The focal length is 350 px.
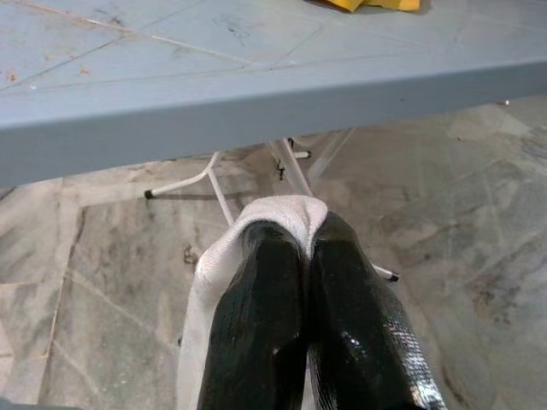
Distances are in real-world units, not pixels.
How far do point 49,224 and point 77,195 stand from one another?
0.413 feet

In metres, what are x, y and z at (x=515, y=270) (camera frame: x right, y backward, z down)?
(0.758, -1.098, 0.199)

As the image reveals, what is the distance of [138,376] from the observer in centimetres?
81.1

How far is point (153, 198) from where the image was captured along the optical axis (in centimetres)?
113.9

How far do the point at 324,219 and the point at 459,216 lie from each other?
1.296 m

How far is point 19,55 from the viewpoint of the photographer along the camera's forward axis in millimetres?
244

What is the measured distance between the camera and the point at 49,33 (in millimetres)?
268

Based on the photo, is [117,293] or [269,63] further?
[117,293]

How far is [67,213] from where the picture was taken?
1073 millimetres

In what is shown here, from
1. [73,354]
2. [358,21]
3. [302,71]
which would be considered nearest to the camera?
[302,71]

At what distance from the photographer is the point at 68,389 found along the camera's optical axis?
30.90 inches

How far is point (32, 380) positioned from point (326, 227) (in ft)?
3.229

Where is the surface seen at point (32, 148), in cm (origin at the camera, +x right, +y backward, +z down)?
(-14.4, -20.3, -3.5)

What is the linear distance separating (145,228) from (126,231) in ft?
0.188

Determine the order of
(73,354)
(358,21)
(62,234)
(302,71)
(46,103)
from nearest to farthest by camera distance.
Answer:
(46,103) → (302,71) → (358,21) → (73,354) → (62,234)

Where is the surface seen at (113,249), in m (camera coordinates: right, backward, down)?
(-0.475, -1.006, 0.123)

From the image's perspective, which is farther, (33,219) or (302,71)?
(33,219)

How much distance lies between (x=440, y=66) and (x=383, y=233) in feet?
2.976

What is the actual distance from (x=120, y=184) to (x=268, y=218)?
3.936 feet

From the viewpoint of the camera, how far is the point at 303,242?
8.1 centimetres

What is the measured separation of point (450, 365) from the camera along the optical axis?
890mm

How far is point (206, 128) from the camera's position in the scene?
0.760 feet

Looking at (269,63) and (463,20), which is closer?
(269,63)
